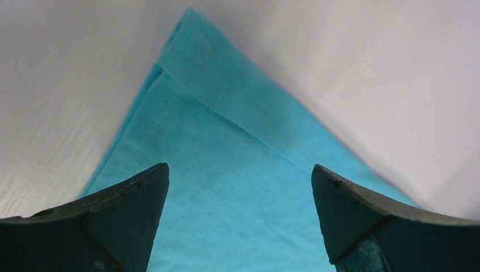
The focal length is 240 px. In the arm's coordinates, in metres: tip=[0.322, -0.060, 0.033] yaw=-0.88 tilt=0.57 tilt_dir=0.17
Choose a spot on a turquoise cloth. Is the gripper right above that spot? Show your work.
Turquoise cloth: pixel (215, 122)
Where the gripper would land: (227, 151)
Offset right in the picture ≈ -0.007 m
Offset up in the picture ≈ 0.023 m
Picture right, in the arm's axes = (cos(yaw), sin(yaw)) = (cos(-0.88), sin(-0.88)) = (0.637, -0.771)
Picture up, in the arm's axes = (-sin(yaw), cos(yaw)) = (0.771, 0.637)
Move = offset right · picture right + offset up · picture up = -0.007 · (0.637, -0.771) + 0.023 · (0.771, 0.637) = (0.013, 0.020) m
New position = tip + move = (0.322, -0.060) + (0.013, 0.020) = (0.335, -0.040) m
Distance to move = √(0.013² + 0.020²) = 0.024 m
Lined up (within 0.02 m)? 0.024 ≥ 0.02, so no
